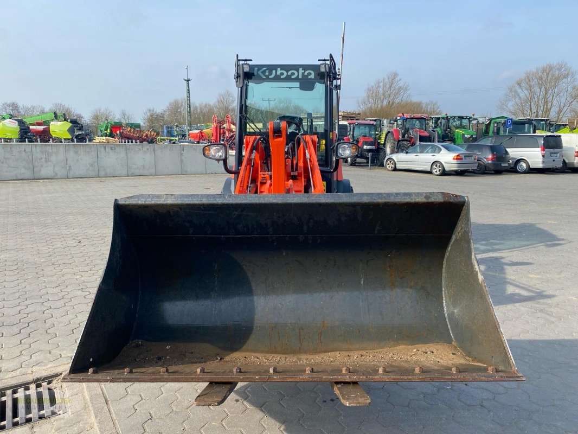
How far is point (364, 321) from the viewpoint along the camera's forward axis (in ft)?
11.0

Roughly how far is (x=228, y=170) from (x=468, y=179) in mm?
16825

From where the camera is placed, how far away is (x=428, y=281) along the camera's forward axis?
3.47m

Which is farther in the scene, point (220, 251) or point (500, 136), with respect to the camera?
point (500, 136)

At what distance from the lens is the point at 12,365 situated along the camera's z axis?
12.4 ft

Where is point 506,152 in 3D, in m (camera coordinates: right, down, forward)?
(10.67, -3.16, 22.58)

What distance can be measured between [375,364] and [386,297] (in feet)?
2.37

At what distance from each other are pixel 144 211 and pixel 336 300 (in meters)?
1.55

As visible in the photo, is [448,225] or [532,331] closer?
[448,225]

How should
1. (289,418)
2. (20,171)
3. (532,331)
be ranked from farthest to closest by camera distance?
(20,171)
(532,331)
(289,418)

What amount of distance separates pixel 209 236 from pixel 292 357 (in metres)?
1.07

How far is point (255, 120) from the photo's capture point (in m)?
6.17

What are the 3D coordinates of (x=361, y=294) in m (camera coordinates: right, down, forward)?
(0.55, 0.59, 3.47)

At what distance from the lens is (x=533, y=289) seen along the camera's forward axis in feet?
18.6

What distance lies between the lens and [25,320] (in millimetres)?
4613

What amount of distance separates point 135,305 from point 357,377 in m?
1.73

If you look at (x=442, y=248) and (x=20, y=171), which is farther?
(x=20, y=171)

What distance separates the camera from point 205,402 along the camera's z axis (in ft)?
7.94

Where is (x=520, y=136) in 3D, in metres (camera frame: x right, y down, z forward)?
(11.75, -4.08, 23.30)

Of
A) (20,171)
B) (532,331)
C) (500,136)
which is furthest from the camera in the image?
(500,136)

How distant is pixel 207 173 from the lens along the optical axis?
71.8 ft

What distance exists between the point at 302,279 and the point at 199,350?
3.01 feet

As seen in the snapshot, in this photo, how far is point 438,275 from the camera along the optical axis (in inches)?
137
